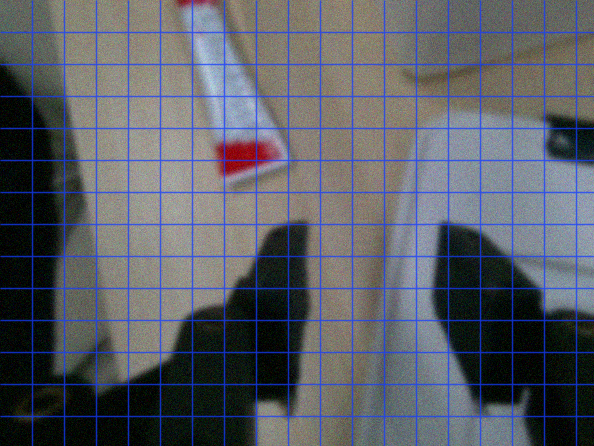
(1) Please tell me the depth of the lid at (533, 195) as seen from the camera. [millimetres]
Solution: Depth: 161 mm.
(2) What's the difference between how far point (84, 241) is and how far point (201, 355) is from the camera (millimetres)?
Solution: Point (84, 241) sits 235 mm further back.
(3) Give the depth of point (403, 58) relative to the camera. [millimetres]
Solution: Somewhere near 190 mm.
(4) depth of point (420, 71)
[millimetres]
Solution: Around 191 mm.
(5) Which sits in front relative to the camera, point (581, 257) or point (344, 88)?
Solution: The nearer one is point (581, 257).
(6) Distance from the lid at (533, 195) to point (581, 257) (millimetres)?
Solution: approx 31 mm
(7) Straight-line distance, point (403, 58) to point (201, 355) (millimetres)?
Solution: Around 174 mm.
